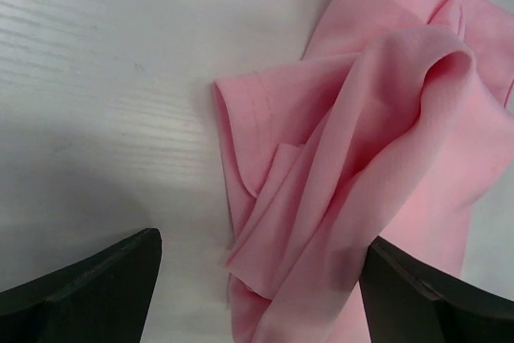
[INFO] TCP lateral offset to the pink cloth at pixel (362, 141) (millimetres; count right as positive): 40
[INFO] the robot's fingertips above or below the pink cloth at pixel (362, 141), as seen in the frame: below
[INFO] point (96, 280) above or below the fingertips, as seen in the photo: below
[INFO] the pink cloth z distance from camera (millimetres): 139
